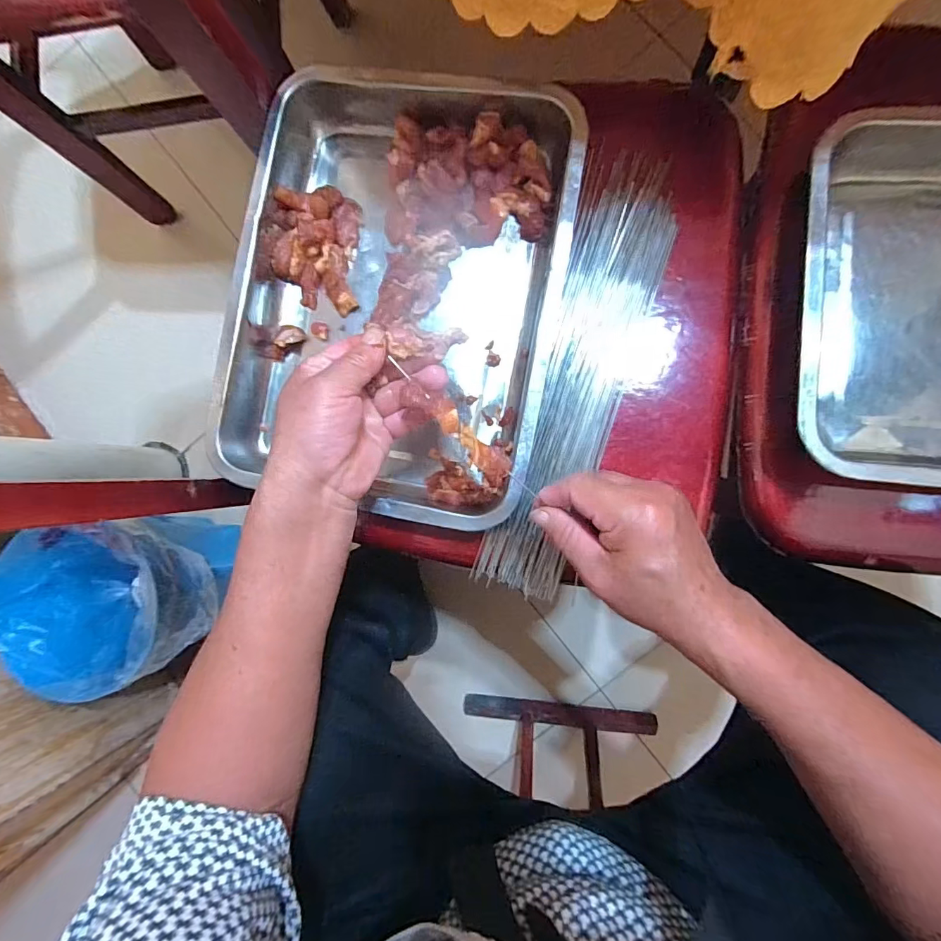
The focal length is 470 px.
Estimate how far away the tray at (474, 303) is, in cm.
38.5
